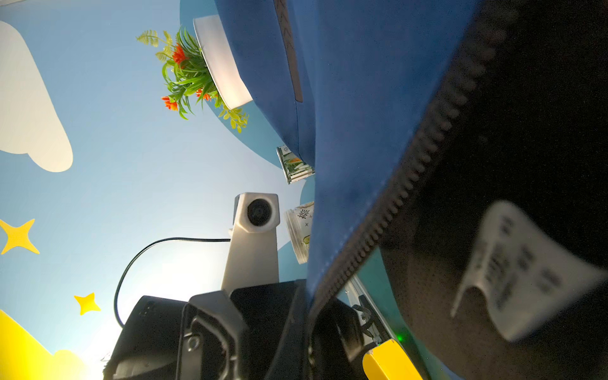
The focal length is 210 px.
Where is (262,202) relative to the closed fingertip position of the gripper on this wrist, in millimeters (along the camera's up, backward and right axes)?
(31, -80, -33)

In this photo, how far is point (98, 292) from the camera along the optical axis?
546mm

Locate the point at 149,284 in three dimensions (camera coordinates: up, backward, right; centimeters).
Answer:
(-26.6, -56.1, -40.8)

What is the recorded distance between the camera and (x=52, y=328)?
544mm

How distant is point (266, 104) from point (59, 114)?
601 mm

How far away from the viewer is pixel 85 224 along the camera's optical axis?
20.43 inches

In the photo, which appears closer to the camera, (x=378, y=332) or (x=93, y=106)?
(x=378, y=332)

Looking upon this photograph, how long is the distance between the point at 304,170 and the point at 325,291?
0.335 metres

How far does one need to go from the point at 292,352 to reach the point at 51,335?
2.862 feet

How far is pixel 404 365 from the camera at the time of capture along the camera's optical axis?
0.191m

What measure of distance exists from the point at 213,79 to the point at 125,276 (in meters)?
0.556

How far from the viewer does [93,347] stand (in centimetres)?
56.6

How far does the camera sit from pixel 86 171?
0.502 meters

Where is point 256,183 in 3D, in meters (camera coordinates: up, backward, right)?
(-0.015, -0.559, -0.126)

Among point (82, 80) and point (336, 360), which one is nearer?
point (336, 360)

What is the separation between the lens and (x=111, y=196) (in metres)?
0.517

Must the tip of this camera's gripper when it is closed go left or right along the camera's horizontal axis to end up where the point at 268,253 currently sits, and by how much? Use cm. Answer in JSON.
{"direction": "left", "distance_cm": 2.9}

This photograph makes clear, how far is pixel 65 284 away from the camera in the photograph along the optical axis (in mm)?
532

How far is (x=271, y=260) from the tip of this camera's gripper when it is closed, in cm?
9.0

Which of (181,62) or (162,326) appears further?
(181,62)

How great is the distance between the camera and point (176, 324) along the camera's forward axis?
0.161 meters

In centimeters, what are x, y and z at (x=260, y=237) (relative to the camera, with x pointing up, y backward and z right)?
(-4.7, -17.7, -3.7)

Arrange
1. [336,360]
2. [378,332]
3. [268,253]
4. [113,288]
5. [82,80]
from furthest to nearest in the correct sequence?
[113,288]
[82,80]
[378,332]
[268,253]
[336,360]

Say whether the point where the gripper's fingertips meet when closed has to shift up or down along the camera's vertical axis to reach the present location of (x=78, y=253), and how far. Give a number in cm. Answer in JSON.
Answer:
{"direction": "down", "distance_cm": 12.8}

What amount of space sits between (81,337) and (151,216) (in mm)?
360

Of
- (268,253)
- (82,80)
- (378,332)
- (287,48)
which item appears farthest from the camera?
(82,80)

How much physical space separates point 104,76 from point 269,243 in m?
0.582
